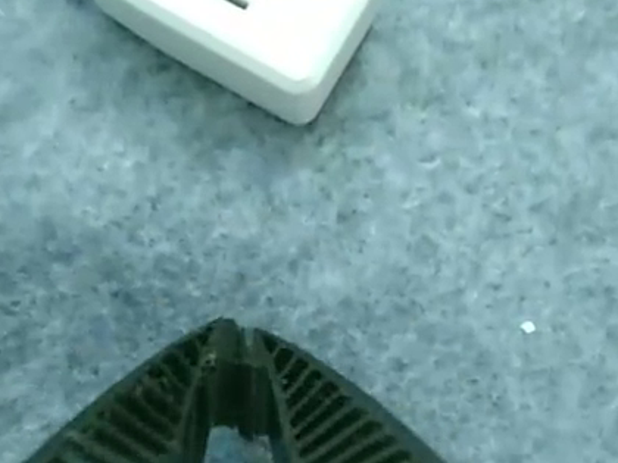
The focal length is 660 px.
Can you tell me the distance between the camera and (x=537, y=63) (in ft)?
0.449

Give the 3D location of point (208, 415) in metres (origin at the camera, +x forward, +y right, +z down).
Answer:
(0.112, -0.017, 0.031)

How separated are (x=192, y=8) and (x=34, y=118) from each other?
4.4 cm

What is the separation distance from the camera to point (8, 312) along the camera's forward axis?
0.413ft

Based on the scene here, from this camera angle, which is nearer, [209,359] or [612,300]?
[209,359]

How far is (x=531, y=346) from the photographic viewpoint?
0.435 feet

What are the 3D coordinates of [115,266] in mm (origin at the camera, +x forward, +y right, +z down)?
(132, -39, 7)

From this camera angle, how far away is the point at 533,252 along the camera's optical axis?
0.134m

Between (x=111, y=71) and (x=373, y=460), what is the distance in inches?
3.63

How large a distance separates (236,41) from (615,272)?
0.086m

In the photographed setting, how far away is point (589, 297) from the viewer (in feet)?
0.438

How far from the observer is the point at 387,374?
132 millimetres

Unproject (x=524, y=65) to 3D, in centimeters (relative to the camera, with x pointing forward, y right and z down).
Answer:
(13.7, 4.4, -3.4)

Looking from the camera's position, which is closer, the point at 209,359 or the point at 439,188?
the point at 209,359

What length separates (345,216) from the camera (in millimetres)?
134

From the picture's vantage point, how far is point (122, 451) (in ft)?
0.306

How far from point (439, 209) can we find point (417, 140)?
0.015m

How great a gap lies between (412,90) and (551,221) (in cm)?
3.8

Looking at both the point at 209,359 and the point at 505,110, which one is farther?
the point at 505,110

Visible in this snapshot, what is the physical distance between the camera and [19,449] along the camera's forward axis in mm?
124

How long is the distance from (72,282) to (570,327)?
0.321 ft
